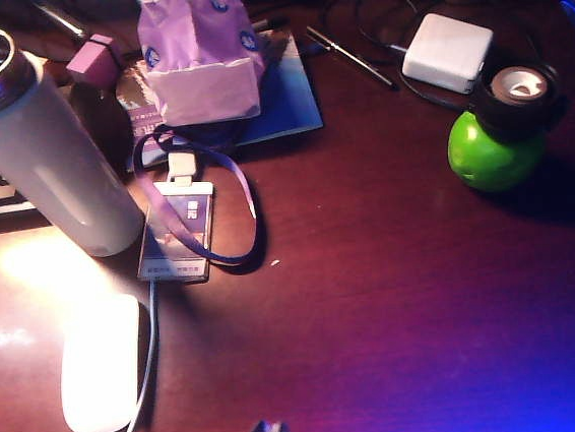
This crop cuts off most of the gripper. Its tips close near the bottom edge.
the computer mouse located at (100, 346) forward offset from the gripper tips along the tool axis: 8.8 in.
L/R offset from the gripper to the computer mouse located at (100, 346): 6.6 in to the left.
